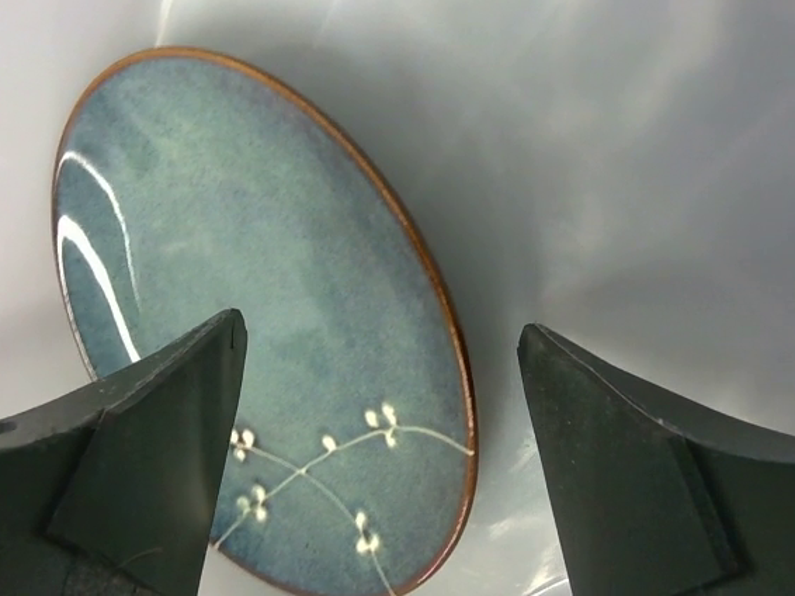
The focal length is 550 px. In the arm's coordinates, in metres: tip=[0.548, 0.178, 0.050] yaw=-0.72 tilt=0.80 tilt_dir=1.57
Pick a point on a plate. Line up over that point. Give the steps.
Plate: at (211, 194)
Where the gripper would land: (416, 312)
Error right in the picture ≈ -0.078 m
Error up in the picture ≈ 0.030 m
Picture right, in the arm's axes = (cos(yaw), sin(yaw)) = (cos(-0.72), sin(-0.72)) = (0.752, -0.659)
Picture up, in the arm's axes = (-sin(yaw), cos(yaw)) = (0.659, 0.752)
Move = error right × picture right + error up × picture up = -0.078 × (0.752, -0.659) + 0.030 × (0.659, 0.752) = (-0.039, 0.074) m
New position = tip + move = (0.548, 0.178) + (-0.039, 0.074) = (0.509, 0.252) m
Length of the move = √((-0.039)² + 0.074²) = 0.084 m
Already lined up (within 0.02 m)? 0.084 ≥ 0.02, so no
